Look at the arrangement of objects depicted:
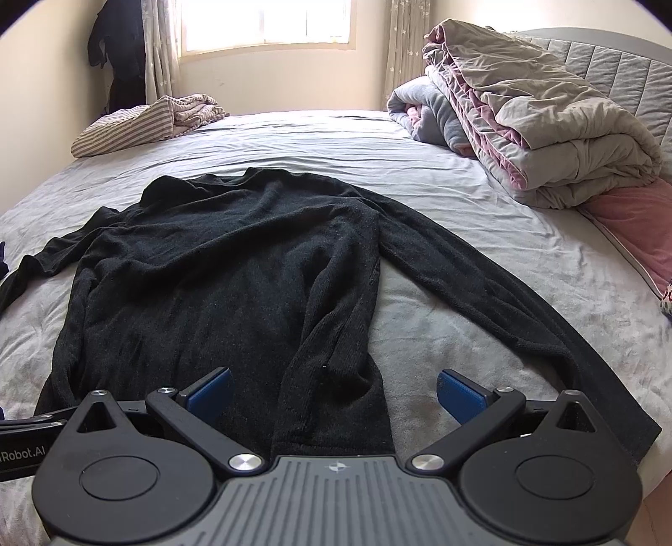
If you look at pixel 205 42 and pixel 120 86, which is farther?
pixel 205 42

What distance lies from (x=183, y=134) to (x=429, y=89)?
90.2 centimetres

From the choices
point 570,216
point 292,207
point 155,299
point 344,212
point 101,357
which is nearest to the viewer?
point 101,357

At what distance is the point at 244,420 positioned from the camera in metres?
0.187

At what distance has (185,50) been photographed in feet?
5.286

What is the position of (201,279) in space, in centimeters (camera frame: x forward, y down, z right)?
(29.7, -1.6, -14.2)

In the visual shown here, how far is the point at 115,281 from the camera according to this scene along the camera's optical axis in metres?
0.265

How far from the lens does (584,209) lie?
0.535 metres

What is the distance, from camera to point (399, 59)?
5.878ft

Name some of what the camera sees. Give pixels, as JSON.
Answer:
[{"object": "padded headboard", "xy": [609, 63]}]

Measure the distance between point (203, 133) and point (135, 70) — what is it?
1.382 metres

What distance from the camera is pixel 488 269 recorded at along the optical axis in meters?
0.325

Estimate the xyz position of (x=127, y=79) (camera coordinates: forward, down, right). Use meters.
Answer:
(1.380, -1.491, -1.465)

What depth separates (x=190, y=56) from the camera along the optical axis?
1.628m

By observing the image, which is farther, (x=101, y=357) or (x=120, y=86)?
(x=120, y=86)

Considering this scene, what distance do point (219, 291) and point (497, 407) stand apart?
26.7cm

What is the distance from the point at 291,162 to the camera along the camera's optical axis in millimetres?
620

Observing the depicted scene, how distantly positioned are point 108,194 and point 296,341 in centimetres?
62.5
